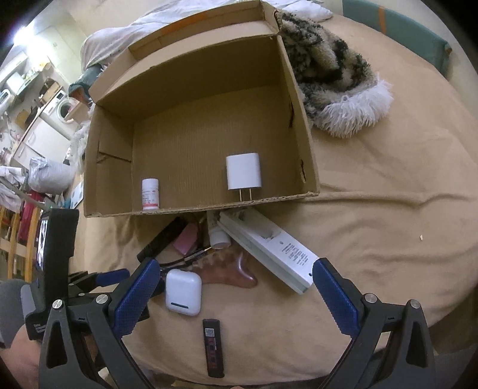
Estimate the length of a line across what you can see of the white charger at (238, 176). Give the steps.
Real size ≈ 4.1 cm
Endpoints: (227, 178), (260, 175)
Size in the image = √((260 − 227)² + (178 − 175)²) = 33 px
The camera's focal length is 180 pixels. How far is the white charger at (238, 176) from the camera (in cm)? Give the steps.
Distance = focal length × real size ÷ size in the image = 180 × 4.1 ÷ 33 = 22.4 cm
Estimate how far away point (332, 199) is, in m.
0.20
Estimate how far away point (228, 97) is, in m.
0.25
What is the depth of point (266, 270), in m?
0.20
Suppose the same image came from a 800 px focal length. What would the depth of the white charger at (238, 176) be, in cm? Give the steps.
Distance = focal length × real size ÷ size in the image = 800 × 4.1 ÷ 33 = 99.4 cm
